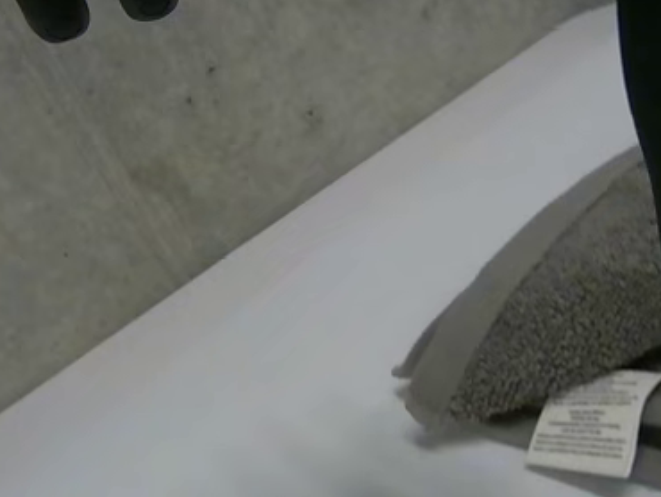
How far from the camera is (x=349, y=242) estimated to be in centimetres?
57.8

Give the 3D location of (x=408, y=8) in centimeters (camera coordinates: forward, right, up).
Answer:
(81.6, 9.2, 28.3)

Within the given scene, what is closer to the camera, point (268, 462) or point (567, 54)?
point (268, 462)

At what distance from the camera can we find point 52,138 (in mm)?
645

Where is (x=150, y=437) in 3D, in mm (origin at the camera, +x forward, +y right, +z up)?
(433, -109, -114)

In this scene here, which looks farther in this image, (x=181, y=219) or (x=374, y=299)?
(x=181, y=219)

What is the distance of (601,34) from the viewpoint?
0.796 metres

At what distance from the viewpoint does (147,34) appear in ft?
2.222

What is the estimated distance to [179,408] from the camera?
0.449 metres

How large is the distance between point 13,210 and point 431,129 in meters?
0.426

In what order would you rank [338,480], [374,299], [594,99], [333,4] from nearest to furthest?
[338,480], [374,299], [594,99], [333,4]

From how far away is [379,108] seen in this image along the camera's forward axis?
807mm

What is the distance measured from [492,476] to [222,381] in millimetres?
229

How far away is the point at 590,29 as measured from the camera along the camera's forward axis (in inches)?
32.95

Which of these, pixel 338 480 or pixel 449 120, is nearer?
pixel 338 480

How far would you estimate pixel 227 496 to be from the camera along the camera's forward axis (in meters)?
0.336

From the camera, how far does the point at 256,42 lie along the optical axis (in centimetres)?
73.0

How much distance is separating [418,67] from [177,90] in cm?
29.5

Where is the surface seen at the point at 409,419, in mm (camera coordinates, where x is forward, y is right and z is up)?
(320, 36, -78)

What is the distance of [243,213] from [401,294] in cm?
32.9

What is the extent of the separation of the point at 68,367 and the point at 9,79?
26.3 cm

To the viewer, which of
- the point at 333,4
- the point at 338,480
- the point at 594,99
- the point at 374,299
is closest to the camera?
the point at 338,480

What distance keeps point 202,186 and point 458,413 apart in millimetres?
468
